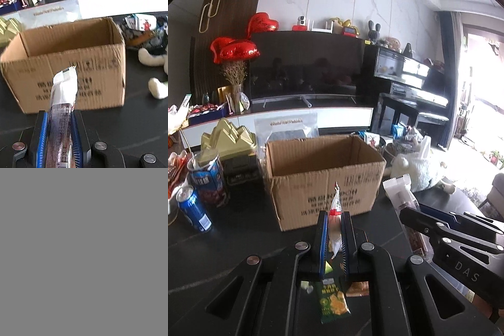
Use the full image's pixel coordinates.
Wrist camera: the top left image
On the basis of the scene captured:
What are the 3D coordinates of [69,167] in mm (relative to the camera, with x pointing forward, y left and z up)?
(102, 8, -58)

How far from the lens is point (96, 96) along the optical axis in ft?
1.05

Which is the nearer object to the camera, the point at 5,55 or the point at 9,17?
the point at 5,55

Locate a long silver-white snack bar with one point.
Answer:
(63, 89)

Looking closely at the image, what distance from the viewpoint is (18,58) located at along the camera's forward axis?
0.36 m

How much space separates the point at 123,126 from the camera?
0.32 meters

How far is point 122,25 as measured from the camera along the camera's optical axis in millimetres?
494

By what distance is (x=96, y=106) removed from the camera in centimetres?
34.6

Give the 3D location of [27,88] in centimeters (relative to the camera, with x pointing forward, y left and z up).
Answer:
(30.2, 10.8, -1.0)

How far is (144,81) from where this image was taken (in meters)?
0.40

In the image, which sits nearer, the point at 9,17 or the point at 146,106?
the point at 146,106

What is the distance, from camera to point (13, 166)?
2.44 inches

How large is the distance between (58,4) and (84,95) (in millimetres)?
304

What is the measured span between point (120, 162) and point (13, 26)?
0.53 m

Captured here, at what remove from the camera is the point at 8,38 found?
18.86 inches

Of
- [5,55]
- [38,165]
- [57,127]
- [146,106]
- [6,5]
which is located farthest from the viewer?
[6,5]

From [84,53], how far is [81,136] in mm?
179

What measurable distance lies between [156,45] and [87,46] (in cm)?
23.4
